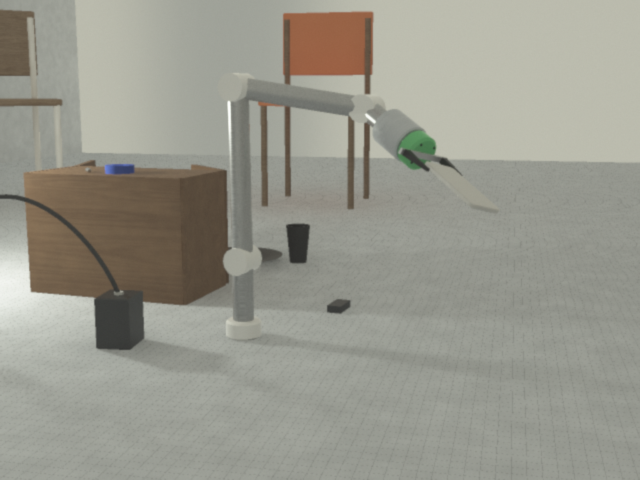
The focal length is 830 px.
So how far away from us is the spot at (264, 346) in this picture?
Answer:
158 cm
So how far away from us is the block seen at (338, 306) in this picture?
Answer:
182 cm
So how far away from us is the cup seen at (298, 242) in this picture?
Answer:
235 cm
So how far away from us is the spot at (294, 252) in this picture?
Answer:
236 cm
